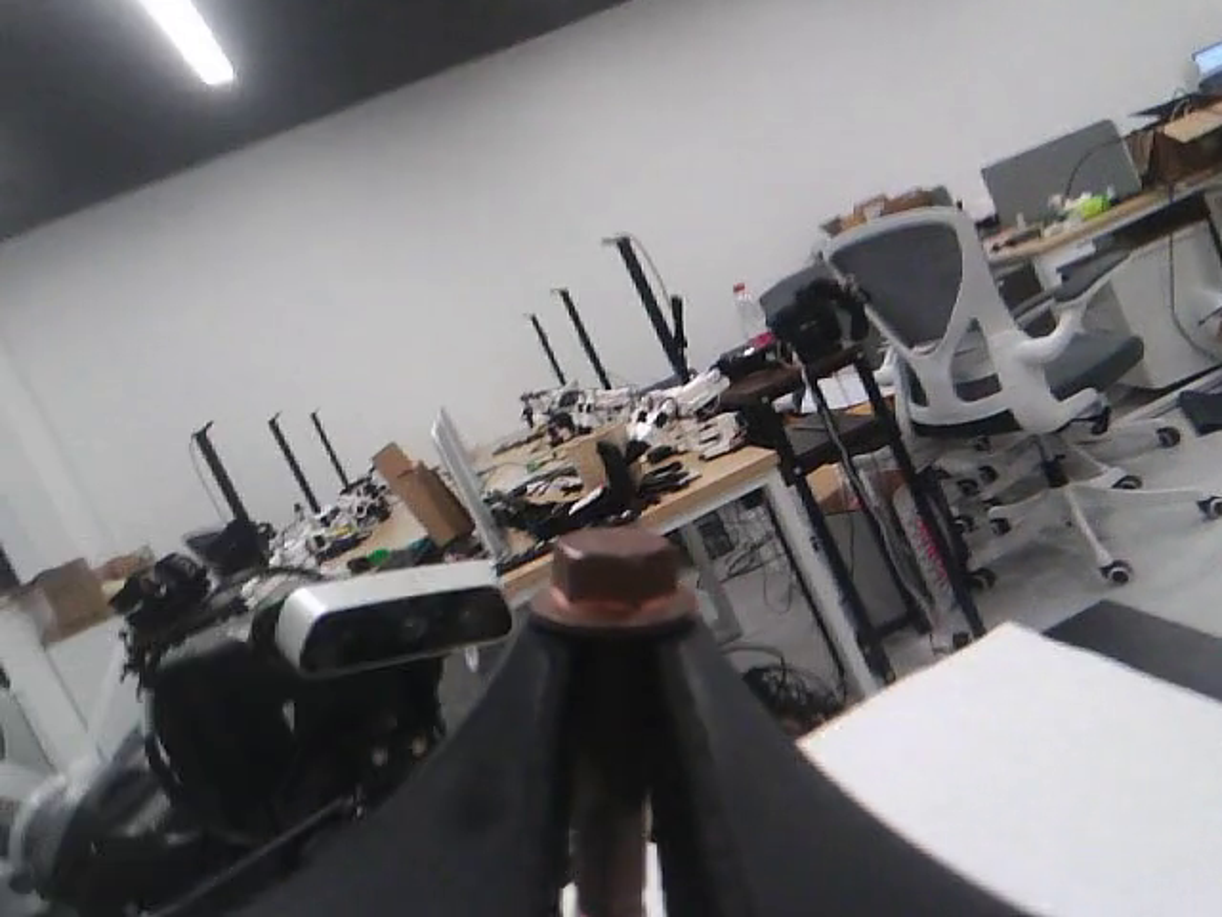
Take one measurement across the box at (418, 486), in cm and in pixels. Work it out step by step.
Physical size ≈ 28.6 cm
Edges: (385, 446), (460, 538)
Size in the image = sqrt((460 - 385)^2 + (538 - 446)^2) = 119 px
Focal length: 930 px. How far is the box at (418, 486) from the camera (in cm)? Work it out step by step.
Depth = focal length * physical size / size in the image = 930 * 28.6 / 119 = 223.5 cm
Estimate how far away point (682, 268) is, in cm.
471.7
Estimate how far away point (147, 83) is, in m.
4.470
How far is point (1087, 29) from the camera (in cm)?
484.2
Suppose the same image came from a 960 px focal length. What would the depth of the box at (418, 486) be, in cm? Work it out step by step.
Depth = focal length * physical size / size in the image = 960 * 28.6 / 119 = 230.7 cm
